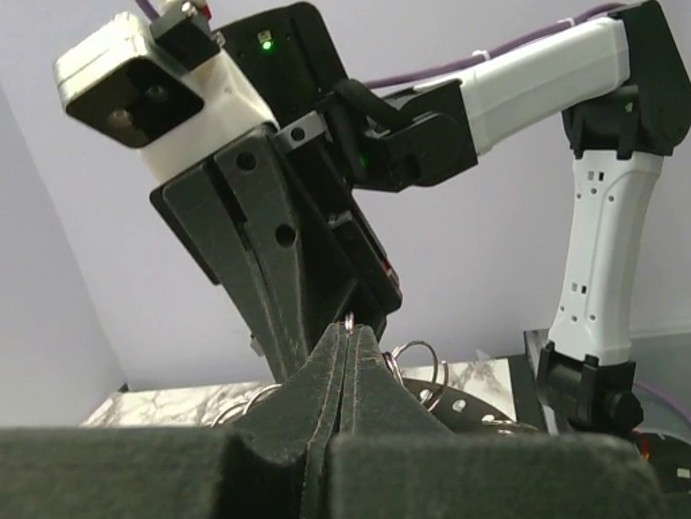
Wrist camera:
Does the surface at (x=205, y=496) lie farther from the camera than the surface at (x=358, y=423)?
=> no
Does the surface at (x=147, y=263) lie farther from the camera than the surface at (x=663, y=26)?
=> yes
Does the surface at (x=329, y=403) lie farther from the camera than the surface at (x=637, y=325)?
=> no
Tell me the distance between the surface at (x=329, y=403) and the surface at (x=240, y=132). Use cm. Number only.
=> 16.5
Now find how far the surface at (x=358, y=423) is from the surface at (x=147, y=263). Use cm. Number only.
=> 91.0
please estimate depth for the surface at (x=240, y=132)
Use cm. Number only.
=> 22.9
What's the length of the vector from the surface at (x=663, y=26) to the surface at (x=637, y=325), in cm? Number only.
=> 50.5
